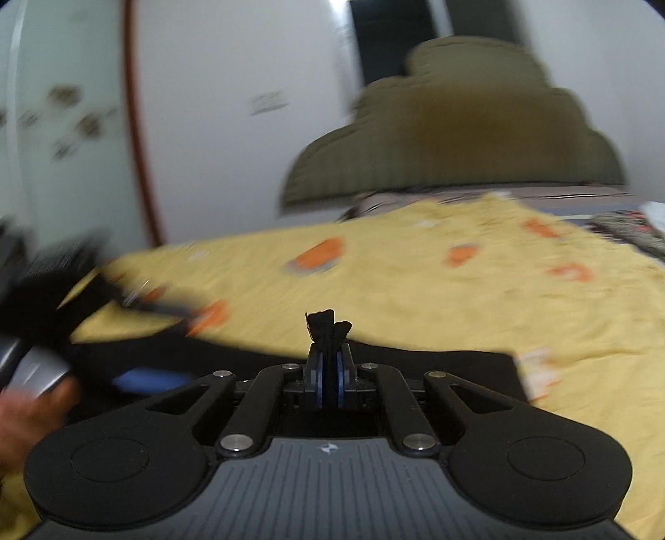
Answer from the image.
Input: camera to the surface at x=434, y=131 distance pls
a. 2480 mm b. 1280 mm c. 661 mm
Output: b
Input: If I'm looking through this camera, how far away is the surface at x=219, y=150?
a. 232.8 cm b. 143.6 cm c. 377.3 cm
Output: b
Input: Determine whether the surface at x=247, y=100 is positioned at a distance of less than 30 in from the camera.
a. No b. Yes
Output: a
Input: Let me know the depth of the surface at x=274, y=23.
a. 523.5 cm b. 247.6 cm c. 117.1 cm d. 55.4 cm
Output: c
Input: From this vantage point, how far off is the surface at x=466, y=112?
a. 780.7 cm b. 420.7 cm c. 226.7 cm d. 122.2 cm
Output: d
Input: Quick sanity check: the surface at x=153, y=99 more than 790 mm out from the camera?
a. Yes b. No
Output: a
